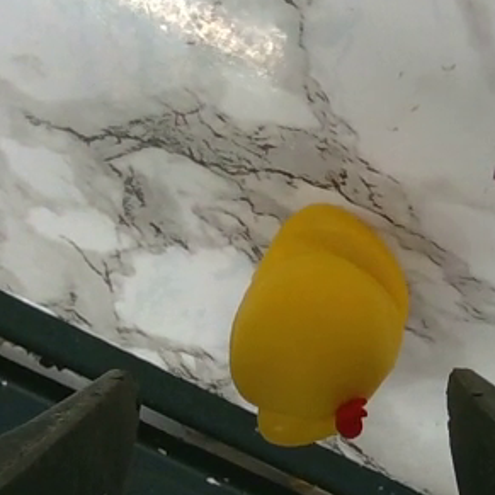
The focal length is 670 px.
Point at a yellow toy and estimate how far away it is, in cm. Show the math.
Position in the image: (322, 312)
Edges: (245, 294), (389, 366)
Size in pixels = sqrt((389 - 245)^2 + (366 - 294)^2) = 161 px
Physical size ≈ 3.7 cm
Distance = focal length * physical size / size in pixels = 670 * 3.7 / 161 = 15.4 cm
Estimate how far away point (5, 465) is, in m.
0.093
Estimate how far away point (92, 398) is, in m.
0.124
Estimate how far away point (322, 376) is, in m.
0.140
